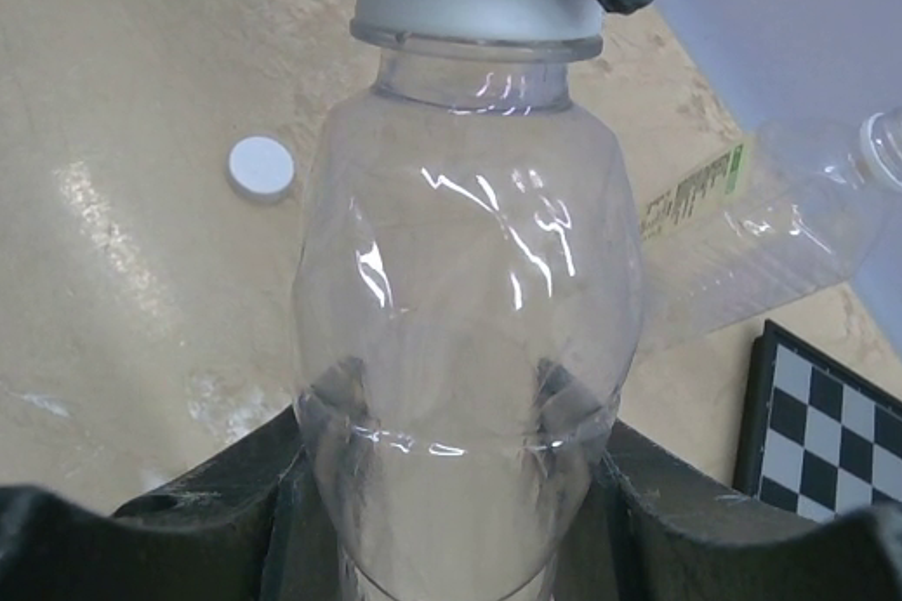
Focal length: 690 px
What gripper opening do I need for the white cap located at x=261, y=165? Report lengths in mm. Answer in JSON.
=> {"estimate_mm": 38}
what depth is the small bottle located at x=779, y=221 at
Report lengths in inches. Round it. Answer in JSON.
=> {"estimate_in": 14}
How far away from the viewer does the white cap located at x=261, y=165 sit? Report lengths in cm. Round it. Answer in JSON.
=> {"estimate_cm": 41}
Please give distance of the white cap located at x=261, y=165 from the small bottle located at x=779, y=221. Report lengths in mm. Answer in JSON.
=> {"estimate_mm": 292}
